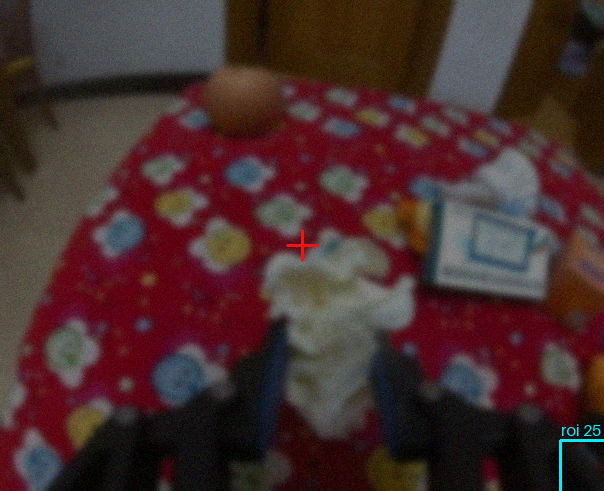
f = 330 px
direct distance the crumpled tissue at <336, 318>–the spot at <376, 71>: 172.9 centimeters
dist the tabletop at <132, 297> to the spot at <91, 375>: 5.2 centimeters
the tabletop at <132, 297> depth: 17.2 centimeters
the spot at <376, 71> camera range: 151.5 centimeters
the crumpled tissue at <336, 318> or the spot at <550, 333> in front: the crumpled tissue at <336, 318>
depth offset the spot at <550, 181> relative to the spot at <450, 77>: -98.7 centimeters
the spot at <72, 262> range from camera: 18.0 centimeters
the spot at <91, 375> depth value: 13.8 centimeters
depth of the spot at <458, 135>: 32.5 centimeters
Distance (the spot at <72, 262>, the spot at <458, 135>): 38.2 centimeters
